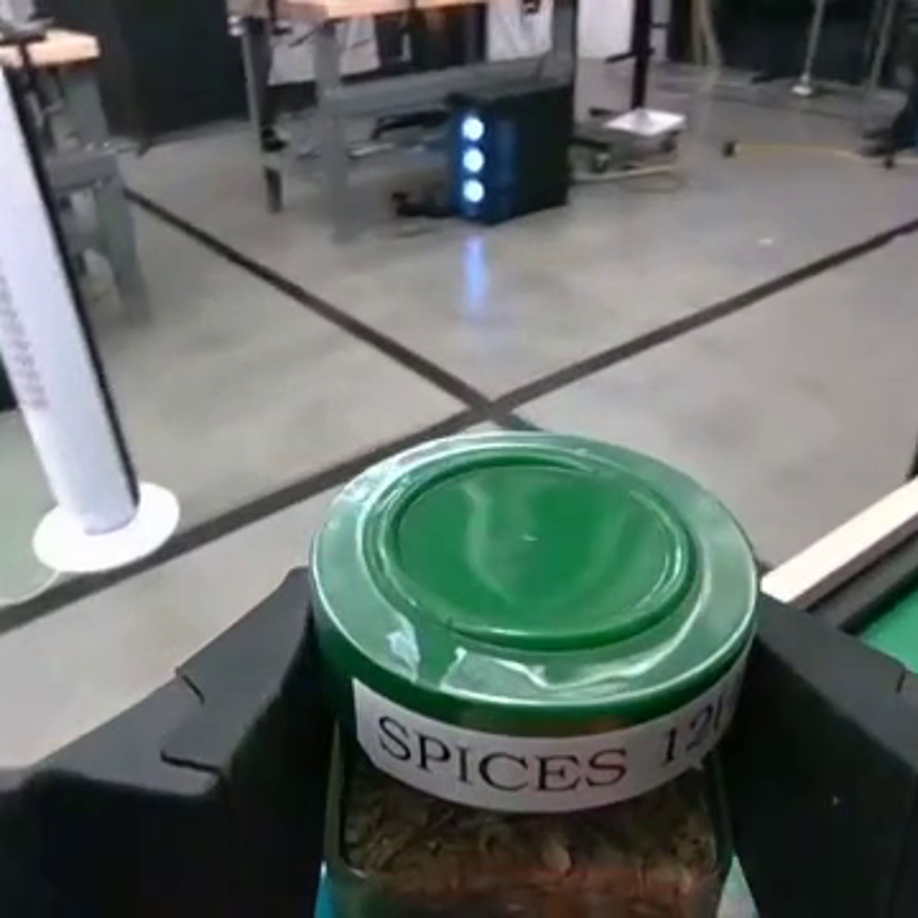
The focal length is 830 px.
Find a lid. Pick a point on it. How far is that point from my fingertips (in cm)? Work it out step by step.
Where the fingertips would meet: at (509, 612), depth ≈ 11.0 cm
Lid: at (536, 564), depth ≈ 8.2 cm
Forward = object depth - fingertip depth = 8.2 - 11.0 = -2.8 cm
Right of the fingertips ≈ 0.0 cm
Down from the fingertips ≈ -0.9 cm
Distance = √(forward² + right² + down²) = √((-2.8)² + 0.0² + (-0.9)²) = 2.9 cm
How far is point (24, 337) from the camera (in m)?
1.462
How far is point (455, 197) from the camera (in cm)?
358.3
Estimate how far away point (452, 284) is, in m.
2.964
